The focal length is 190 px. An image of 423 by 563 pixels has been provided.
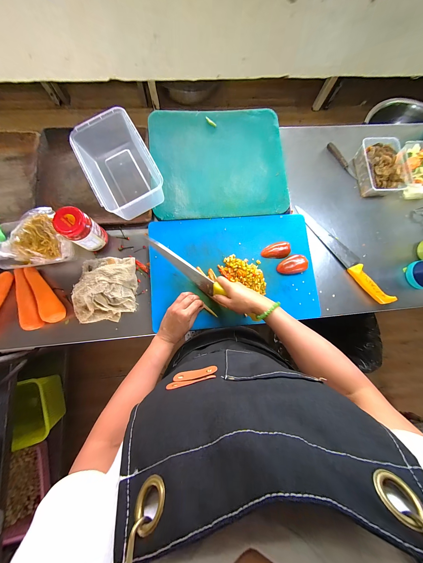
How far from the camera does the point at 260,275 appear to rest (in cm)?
51.9

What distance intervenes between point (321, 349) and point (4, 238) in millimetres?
757

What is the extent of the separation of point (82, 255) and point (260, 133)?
631mm

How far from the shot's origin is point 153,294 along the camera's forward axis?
1.669 feet

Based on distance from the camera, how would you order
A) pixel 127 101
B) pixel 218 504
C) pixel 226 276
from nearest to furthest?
1. pixel 218 504
2. pixel 226 276
3. pixel 127 101

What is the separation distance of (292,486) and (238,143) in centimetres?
70.5

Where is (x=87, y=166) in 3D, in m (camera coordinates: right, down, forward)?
(-0.317, -0.296, 0.498)

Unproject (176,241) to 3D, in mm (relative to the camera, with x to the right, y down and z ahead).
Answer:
(-95, -108, 528)

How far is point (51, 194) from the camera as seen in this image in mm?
533

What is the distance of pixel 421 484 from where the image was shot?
5.42 inches

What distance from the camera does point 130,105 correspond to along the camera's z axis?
1.547 m

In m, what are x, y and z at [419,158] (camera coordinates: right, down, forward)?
(0.617, -0.366, 0.577)

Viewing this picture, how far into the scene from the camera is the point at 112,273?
48.8 cm

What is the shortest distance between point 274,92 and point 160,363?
6.969 feet

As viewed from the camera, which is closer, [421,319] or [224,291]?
[224,291]

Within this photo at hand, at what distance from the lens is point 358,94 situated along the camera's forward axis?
164.5cm

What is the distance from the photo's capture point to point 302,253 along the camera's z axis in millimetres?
551

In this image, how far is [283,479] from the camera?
0.375ft

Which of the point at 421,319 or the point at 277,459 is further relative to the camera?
the point at 421,319

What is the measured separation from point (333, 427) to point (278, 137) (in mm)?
702

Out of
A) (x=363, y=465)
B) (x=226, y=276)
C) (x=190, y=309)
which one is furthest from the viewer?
(x=226, y=276)

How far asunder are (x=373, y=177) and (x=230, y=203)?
1.382 feet

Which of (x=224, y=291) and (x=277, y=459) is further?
(x=224, y=291)
